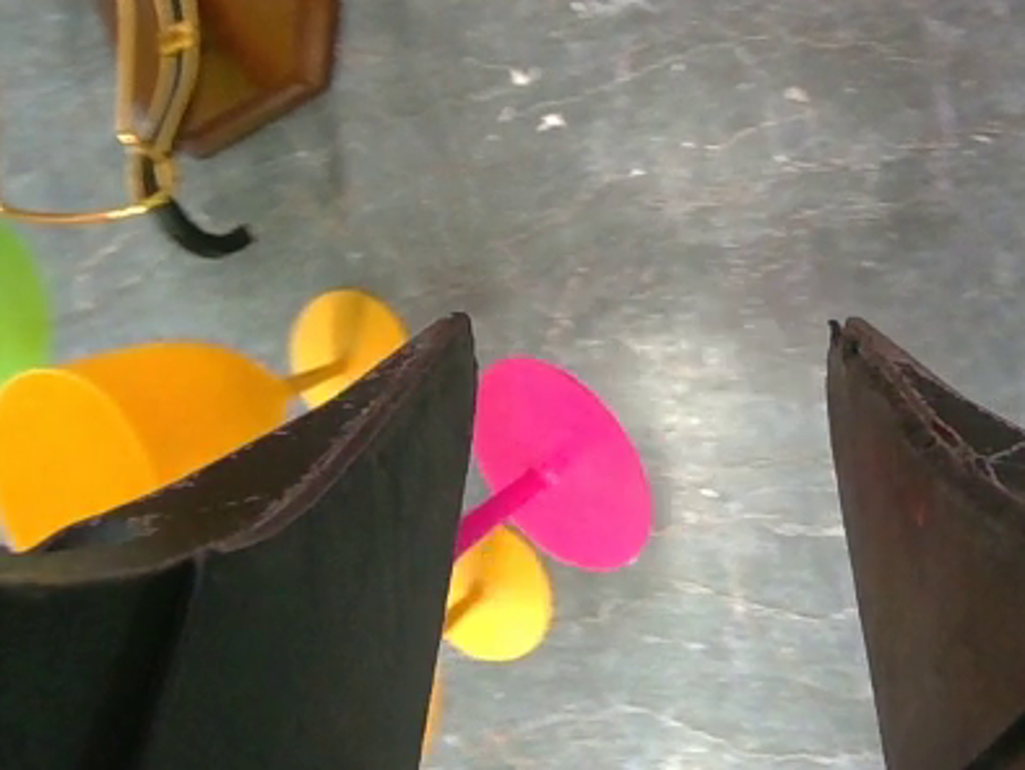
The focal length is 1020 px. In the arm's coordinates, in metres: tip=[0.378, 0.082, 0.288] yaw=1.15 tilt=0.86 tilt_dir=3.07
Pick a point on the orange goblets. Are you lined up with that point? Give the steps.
Orange goblets: pixel (89, 440)
Where the gripper would land if it went straight down: (902, 220)
Error right in the picture: about -0.297 m
Error up in the picture: about -0.088 m
Picture right, in the arm's axes = (cos(yaw), sin(yaw)) = (cos(1.15), sin(1.15)) = (0.408, 0.913)
Picture up, in the arm's axes = (-sin(yaw), cos(yaw)) = (-0.913, 0.408)
Move = error right * picture right + error up * picture up = -0.297 * (0.408, 0.913) + (-0.088) * (-0.913, 0.408) = (-0.041, -0.307) m
Goal = tip + move = (0.378, 0.082) + (-0.041, -0.307) = (0.337, -0.225) m
Distance to move = sqrt((-0.041)^2 + (-0.307)^2) = 0.310 m
Lined up (within 0.02 m)? 0.310 >= 0.02, so no
